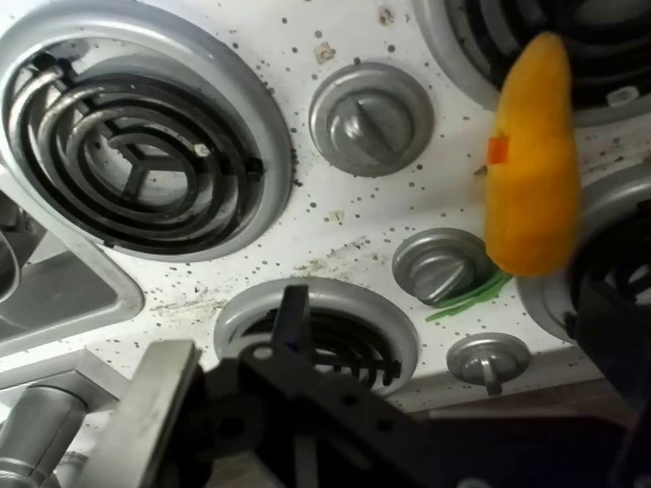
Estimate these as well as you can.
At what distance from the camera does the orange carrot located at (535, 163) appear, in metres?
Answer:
It's roughly 0.182m from the lens.
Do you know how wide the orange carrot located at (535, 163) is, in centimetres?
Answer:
I'd put it at 3.3cm.
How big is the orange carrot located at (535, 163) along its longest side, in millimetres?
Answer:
98mm end to end.
